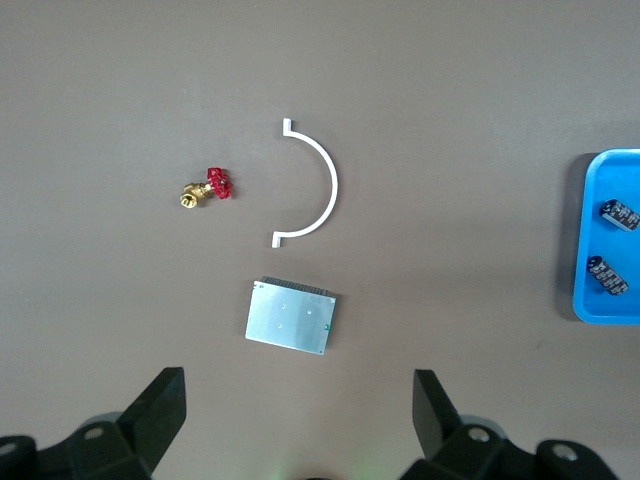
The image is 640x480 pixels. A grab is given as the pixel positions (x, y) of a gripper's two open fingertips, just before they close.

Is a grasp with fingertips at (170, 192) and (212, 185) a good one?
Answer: No

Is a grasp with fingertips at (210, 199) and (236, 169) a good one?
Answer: Yes

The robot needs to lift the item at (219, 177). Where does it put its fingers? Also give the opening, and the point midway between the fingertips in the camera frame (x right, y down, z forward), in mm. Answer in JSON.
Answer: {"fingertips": [[207, 190], [236, 173]], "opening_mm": 55, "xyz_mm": [-158, -97, 607]}

